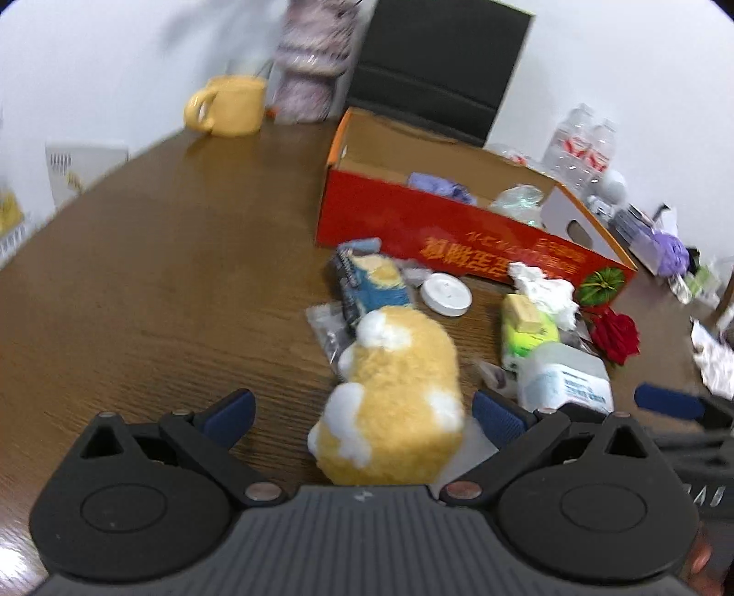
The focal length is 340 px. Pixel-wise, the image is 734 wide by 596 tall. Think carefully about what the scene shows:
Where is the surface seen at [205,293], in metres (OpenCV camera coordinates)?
(-0.108, -0.010, 0.216)

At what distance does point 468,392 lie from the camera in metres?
0.209

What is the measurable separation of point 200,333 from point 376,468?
0.455ft

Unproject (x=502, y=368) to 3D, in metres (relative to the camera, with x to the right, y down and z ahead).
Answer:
(0.098, 0.043, 0.228)

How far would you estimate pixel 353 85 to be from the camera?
1.605 feet

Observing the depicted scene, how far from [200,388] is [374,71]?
0.541 m

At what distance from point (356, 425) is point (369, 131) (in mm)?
407

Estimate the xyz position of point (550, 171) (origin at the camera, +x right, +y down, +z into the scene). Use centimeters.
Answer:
(36.5, -26.8, 56.4)

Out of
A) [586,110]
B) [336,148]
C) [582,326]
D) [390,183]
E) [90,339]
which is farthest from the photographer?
[586,110]

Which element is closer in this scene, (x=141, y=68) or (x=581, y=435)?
(x=581, y=435)

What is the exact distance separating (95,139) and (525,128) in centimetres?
112.3

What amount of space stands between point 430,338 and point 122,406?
165 mm

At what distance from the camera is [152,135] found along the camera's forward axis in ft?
2.196

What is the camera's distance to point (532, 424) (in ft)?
0.315

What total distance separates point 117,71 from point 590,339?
3.588 feet

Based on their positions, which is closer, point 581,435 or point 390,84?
point 581,435

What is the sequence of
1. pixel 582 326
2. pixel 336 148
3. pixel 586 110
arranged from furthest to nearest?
1. pixel 586 110
2. pixel 582 326
3. pixel 336 148

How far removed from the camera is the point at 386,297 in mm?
231

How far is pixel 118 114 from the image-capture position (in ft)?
2.038

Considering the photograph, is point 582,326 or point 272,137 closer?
point 582,326

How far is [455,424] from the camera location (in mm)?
124

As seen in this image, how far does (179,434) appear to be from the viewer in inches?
3.06

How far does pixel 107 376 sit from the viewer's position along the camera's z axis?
0.152 meters
